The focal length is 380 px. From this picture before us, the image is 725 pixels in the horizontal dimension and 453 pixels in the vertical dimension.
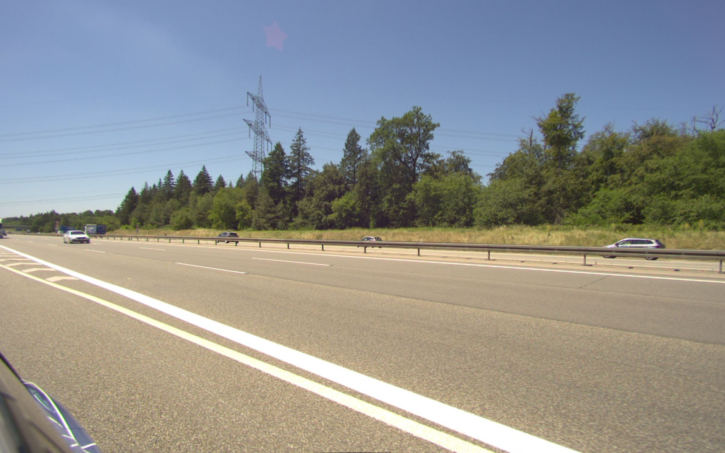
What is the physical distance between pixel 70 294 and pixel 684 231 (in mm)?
42056

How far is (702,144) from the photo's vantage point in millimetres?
48439

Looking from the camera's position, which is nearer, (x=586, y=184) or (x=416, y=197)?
(x=586, y=184)

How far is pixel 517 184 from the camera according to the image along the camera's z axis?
2333 inches

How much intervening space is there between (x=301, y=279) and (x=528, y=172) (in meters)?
57.1

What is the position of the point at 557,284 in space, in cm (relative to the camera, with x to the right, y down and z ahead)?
(521, 149, 976)

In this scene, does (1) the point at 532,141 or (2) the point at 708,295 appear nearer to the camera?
(2) the point at 708,295

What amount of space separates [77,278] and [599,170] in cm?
8232

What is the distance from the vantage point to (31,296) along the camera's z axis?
8.34 meters

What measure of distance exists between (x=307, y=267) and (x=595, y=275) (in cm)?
953

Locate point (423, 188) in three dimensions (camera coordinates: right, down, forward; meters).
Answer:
(12.42, -6.62, 70.30)

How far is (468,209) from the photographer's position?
67238 millimetres

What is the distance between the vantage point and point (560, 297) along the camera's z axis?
7863 mm

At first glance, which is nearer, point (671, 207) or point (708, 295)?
point (708, 295)

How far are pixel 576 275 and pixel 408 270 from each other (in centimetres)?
514

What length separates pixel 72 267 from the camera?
15652 millimetres

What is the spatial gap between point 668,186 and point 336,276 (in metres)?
56.4

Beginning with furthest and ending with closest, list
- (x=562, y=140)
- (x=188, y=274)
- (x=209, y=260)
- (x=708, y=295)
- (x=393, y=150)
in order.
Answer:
(x=393, y=150)
(x=562, y=140)
(x=209, y=260)
(x=188, y=274)
(x=708, y=295)

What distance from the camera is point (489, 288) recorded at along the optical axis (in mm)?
8980

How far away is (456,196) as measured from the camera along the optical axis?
68.8m

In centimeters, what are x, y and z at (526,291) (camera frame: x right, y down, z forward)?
(377, 144, 836)

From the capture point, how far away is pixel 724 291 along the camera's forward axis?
27.4 ft

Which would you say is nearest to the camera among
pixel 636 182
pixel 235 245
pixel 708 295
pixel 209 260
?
pixel 708 295
